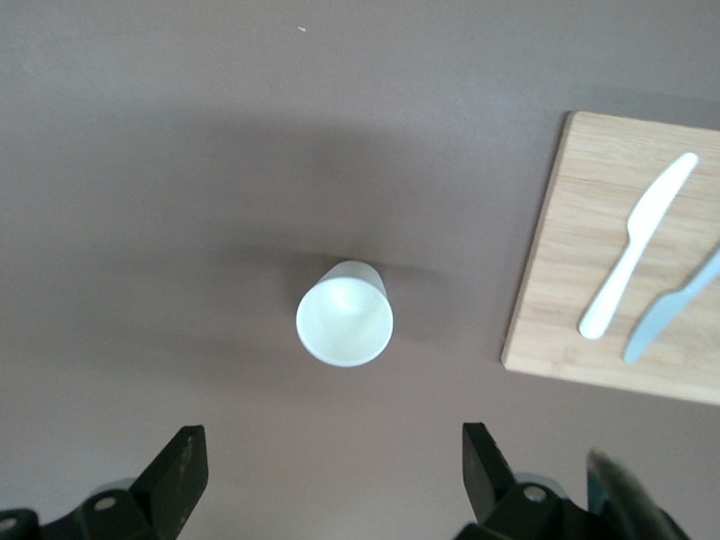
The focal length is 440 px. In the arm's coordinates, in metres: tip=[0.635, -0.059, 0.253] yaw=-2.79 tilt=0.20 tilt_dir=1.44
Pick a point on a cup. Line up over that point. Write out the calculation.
Cup: at (356, 306)
Going straight down, the gripper lands at: (368, 278)
Gap right in the image ≈ -0.016 m
Gap up in the image ≈ -0.047 m
Image right, in the arm's axes = (cos(yaw), sin(yaw)) = (cos(-2.79), sin(-2.79)) = (-0.939, -0.344)
Image up, in the arm's axes = (-sin(yaw), cos(yaw)) = (0.344, -0.939)
Move = gap right × image right + gap up × image up = -0.016 × (-0.939, -0.344) + (-0.047) × (0.344, -0.939) = (-0.001, 0.050) m
Goal = tip + move = (0.635, -0.059) + (-0.001, 0.050) = (0.634, -0.009) m
Length of the move = √((-0.001)² + 0.050²) = 0.050 m
Already lined up (within 0.02 m)? 0.050 ≥ 0.02, so no
